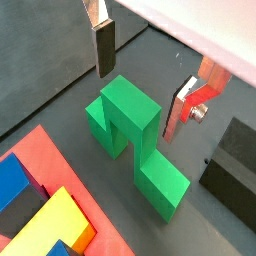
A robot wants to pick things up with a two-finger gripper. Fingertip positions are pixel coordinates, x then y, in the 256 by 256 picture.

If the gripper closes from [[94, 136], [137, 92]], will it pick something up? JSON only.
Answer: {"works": true}

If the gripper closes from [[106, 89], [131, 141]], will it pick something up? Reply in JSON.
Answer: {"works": false, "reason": "finger_hits_object"}

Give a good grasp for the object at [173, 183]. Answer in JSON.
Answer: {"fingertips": [[119, 161], [162, 115]]}

